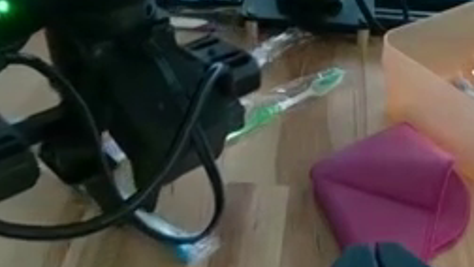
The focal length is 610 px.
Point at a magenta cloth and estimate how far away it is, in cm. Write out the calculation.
Position in the image: (394, 198)
Opposite edges: (334, 230), (455, 169)
Size in the image = sqrt((455 - 334)**2 + (230 - 169)**2) = 136 px
True size ~ 9.0 cm
Distance from the camera = focal length * true size / size in the image = 610 * 9.0 / 136 = 40.4 cm
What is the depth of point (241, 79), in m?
0.352
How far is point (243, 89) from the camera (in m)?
0.352
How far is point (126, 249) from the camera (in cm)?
37.9
